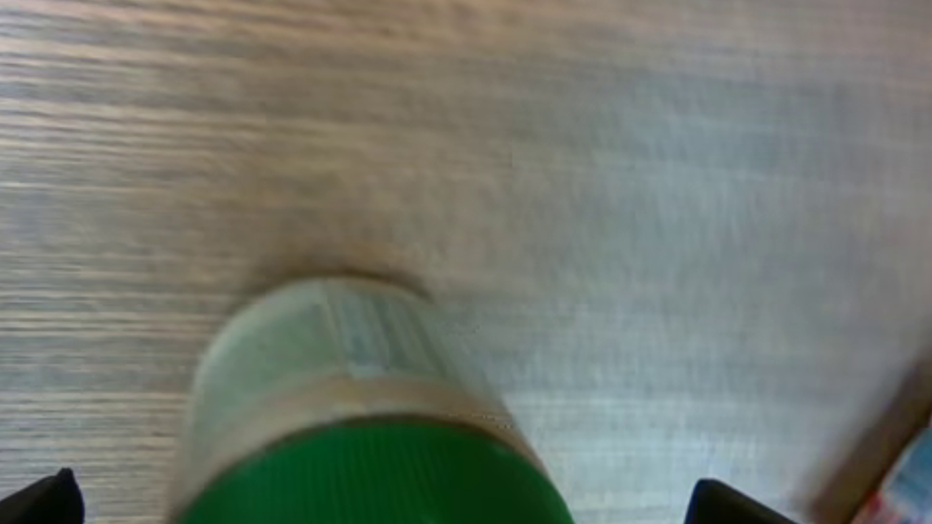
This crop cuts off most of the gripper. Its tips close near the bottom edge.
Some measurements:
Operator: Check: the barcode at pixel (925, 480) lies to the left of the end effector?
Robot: No.
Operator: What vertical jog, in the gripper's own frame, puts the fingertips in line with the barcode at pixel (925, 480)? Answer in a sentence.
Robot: The gripper's vertical error to the barcode at pixel (925, 480), expressed in its own frame, is 2.3 inches down.
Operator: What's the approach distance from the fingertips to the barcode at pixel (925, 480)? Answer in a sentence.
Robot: For the fingertips to be even with the barcode at pixel (925, 480), the arm must advance 2.8 inches.
